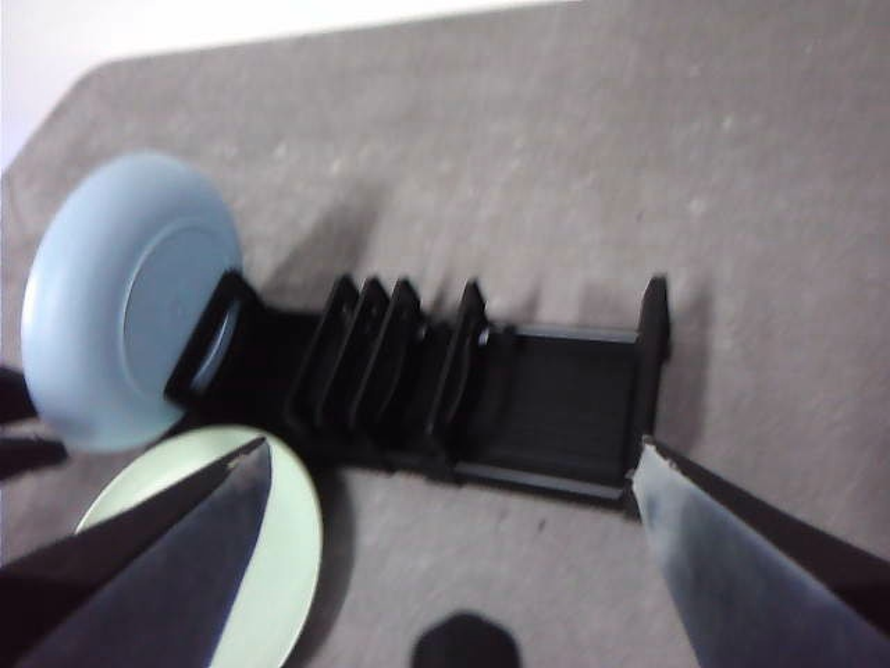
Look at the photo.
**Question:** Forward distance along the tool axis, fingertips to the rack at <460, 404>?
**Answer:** About 24.1 cm.

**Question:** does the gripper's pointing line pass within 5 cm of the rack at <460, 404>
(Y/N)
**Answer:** N

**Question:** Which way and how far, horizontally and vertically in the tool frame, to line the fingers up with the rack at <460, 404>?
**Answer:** 0.4 cm right / 11.6 cm down.

